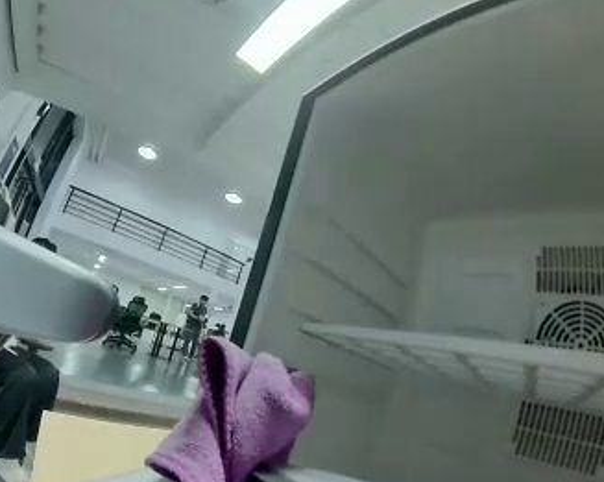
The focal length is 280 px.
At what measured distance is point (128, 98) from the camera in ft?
7.252

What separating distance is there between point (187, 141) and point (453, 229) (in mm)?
2728

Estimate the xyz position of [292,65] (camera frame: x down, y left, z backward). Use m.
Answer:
(-1.178, 0.017, -1.861)

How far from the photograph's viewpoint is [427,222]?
35.8 cm

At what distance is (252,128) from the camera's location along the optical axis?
241.3 centimetres

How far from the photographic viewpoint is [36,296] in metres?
0.054

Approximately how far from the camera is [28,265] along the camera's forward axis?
53 mm

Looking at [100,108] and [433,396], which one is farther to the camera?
[100,108]

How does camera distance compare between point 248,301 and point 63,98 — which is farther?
point 63,98

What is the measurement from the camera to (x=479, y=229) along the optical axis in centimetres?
31.9

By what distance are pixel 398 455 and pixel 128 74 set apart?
2793 millimetres

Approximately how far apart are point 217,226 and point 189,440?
447.1cm

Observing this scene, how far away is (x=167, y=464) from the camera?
5.8cm

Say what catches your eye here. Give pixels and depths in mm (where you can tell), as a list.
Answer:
- shelf (523, 364)
- cloth (237, 420): 77 mm

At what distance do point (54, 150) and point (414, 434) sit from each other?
601.0 centimetres

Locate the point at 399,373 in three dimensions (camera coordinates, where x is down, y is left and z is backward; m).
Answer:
(0.141, -0.116, -0.291)

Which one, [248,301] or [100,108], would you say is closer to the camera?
[248,301]

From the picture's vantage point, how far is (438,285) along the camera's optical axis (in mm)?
323
